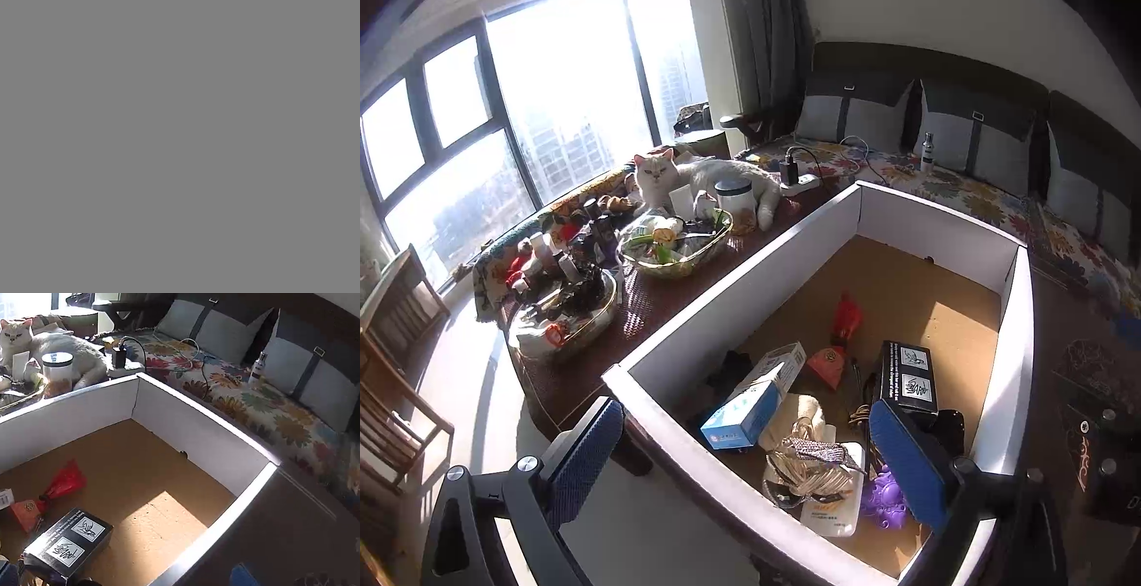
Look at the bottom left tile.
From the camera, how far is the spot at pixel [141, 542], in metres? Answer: 0.32 metres
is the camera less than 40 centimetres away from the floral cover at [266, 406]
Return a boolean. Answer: False
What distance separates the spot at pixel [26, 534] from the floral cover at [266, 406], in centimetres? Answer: 94 centimetres
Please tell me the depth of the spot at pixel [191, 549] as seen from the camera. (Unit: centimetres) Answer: 22 centimetres
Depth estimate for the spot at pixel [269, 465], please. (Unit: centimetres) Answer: 37 centimetres
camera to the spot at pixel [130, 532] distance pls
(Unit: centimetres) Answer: 33 centimetres
